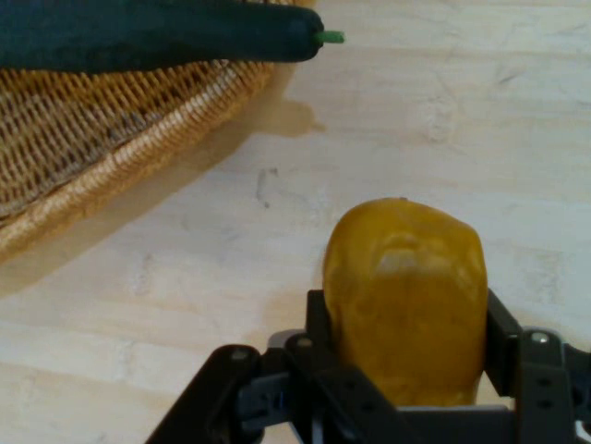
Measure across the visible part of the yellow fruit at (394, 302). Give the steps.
Physical size ≈ 4.5 cm
Edge pixels: (325, 302), (487, 302)
Size in pixels = 487 − 325 = 162 px
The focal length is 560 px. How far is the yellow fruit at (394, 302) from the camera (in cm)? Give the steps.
Distance from the camera = focal length × physical size / size in pixels = 560 × 4.5 / 162 = 15.6 cm
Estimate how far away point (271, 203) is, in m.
0.29
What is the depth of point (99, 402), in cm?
29.9
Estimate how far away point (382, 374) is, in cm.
15.2
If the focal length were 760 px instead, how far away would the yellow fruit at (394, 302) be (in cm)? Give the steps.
Distance from the camera = focal length × physical size / size in pixels = 760 × 4.5 / 162 = 21.1 cm
